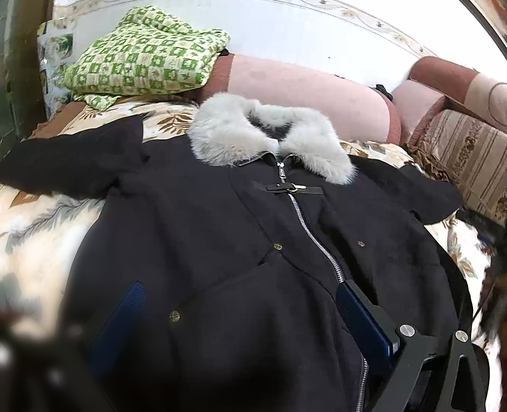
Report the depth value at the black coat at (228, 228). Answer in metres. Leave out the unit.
0.23
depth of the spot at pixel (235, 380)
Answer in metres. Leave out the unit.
0.11
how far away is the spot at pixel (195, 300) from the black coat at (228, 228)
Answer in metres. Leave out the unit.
0.09
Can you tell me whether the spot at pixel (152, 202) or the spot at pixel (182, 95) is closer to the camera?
spot at pixel (152, 202)
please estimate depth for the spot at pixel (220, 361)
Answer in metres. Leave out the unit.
0.12
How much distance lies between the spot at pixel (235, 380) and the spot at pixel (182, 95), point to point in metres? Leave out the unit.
0.74
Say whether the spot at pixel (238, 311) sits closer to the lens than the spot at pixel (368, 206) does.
yes
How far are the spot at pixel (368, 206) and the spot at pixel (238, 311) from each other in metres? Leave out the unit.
0.30
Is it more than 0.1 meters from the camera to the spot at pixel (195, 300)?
yes
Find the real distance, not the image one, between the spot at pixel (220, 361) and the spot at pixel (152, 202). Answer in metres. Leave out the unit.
0.17
